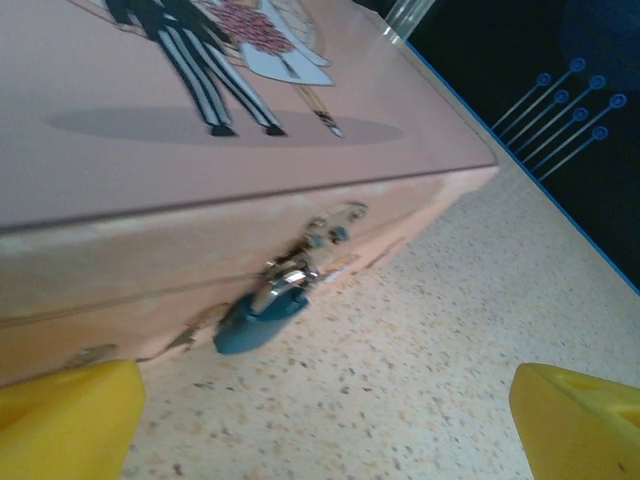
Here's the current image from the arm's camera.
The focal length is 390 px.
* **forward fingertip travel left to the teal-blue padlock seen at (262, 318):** 1 inch
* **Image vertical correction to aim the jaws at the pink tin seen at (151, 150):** up
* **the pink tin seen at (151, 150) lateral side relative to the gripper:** left
